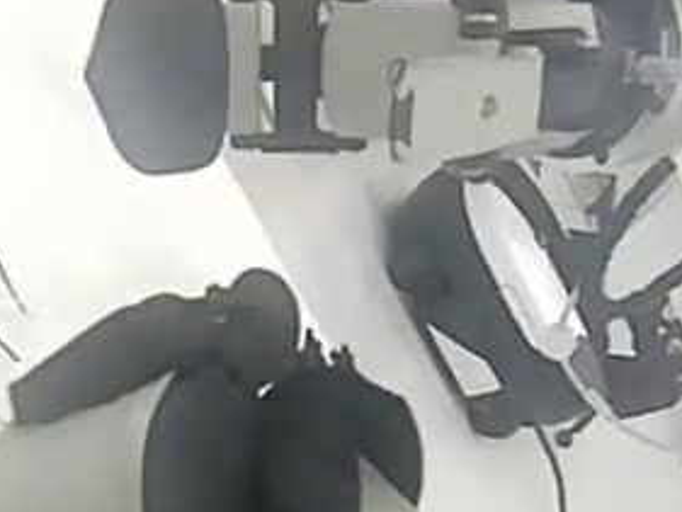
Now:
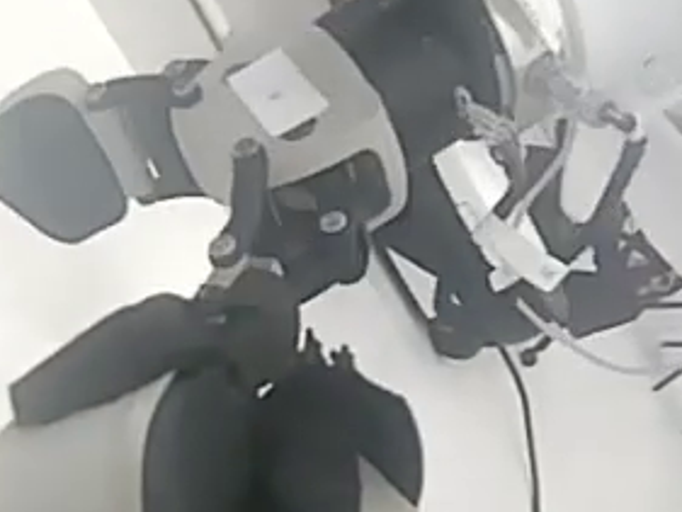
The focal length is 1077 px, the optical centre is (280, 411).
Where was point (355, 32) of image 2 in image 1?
moved
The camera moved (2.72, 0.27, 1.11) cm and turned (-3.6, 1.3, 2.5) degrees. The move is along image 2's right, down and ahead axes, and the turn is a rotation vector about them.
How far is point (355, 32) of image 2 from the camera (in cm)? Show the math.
Same point in image 1: it moved, so can't triangulate
Depth ≈ 33.4 cm
